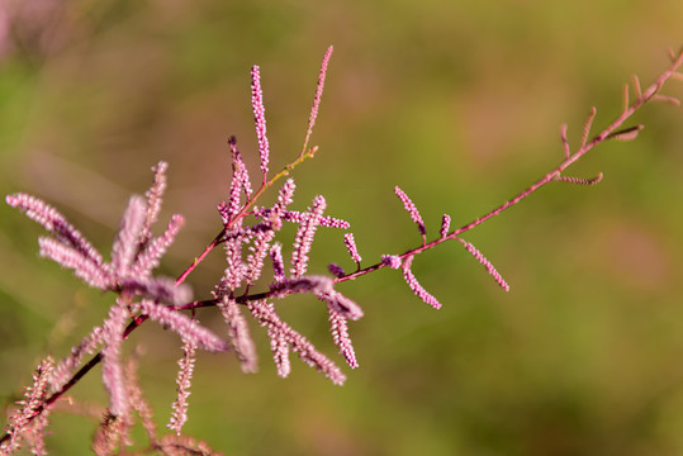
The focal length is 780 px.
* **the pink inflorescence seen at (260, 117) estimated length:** 3 centimetres
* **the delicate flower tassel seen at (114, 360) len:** 3 centimetres
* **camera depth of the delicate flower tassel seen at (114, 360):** 19 centimetres
